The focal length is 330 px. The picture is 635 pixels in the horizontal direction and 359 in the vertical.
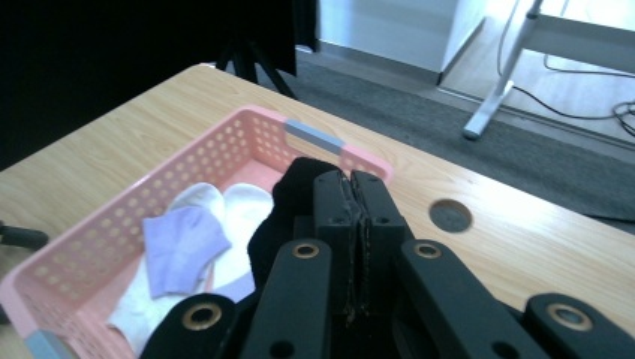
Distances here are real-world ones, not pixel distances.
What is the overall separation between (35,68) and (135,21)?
0.33 metres

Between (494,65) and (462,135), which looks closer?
(462,135)

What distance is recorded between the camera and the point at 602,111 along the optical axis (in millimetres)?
1467

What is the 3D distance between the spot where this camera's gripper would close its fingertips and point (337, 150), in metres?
0.24

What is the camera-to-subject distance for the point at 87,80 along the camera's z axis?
3.378 feet

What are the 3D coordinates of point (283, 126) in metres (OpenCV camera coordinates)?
(-0.039, -0.062, 0.385)

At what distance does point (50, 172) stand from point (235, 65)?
4.045 feet

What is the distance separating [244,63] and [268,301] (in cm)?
164.8

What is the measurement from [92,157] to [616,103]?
2.02 meters

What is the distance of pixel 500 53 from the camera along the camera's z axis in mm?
1816

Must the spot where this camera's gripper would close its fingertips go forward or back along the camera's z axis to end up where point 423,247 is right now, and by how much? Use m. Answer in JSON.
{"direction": "back", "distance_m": 0.039}

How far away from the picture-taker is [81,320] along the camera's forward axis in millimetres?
313

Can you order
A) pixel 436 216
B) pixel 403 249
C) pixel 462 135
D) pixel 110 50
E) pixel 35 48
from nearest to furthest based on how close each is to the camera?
1. pixel 403 249
2. pixel 436 216
3. pixel 35 48
4. pixel 110 50
5. pixel 462 135

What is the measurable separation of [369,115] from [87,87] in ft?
3.62

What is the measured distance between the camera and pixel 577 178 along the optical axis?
4.057 feet

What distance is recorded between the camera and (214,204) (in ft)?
1.26

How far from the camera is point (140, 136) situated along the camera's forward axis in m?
0.50

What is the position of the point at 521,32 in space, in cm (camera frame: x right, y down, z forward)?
(73.3, -52.7, 115.6)

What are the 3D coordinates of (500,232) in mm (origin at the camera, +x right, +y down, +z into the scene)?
(207, 60, 365)

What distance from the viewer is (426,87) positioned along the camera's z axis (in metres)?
1.66

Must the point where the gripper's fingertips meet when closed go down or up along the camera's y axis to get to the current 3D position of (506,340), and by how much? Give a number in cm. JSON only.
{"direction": "down", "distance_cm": 1.7}

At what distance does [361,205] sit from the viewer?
0.289 ft

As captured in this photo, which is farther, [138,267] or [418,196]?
[418,196]

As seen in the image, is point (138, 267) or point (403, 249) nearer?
point (403, 249)

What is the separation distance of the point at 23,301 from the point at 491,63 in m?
2.06

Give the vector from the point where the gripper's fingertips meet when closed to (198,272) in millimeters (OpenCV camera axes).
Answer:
(-129, 89, 218)

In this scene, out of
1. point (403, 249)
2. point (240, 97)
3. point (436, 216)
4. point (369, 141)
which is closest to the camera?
point (403, 249)
